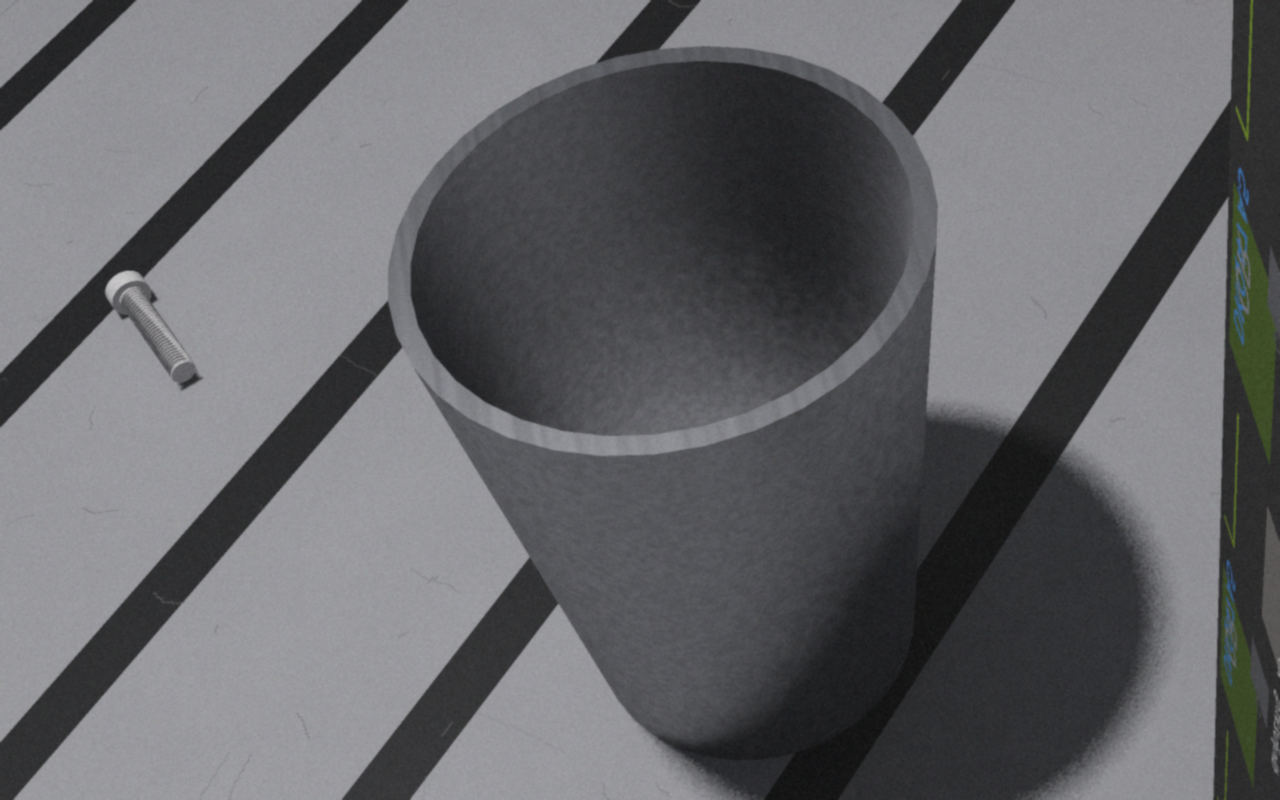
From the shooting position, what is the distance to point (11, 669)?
38.0 cm

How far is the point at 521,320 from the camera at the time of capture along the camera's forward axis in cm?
32.7

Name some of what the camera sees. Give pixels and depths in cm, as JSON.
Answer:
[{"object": "cup", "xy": [683, 314], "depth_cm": 34.3}]

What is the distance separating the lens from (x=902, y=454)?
29.9 centimetres

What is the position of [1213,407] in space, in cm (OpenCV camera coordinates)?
(9.4, 0.1, 37.0)

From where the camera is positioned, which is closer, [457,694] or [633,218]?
[633,218]

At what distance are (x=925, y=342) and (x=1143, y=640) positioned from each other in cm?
7.9

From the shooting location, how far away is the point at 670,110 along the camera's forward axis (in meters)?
0.32

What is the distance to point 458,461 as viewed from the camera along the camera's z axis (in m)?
0.39

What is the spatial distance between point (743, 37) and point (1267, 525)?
10.60 inches

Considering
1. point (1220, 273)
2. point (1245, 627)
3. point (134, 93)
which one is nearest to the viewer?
point (1245, 627)

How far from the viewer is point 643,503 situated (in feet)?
0.92

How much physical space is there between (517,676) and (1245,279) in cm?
19.7

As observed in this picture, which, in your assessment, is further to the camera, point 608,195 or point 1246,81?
point 608,195

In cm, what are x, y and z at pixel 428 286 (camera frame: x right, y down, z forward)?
(-2.8, -1.5, 30.2)

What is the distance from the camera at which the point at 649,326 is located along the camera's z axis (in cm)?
34.3

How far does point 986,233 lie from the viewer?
0.40 m

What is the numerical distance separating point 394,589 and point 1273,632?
7.92 inches
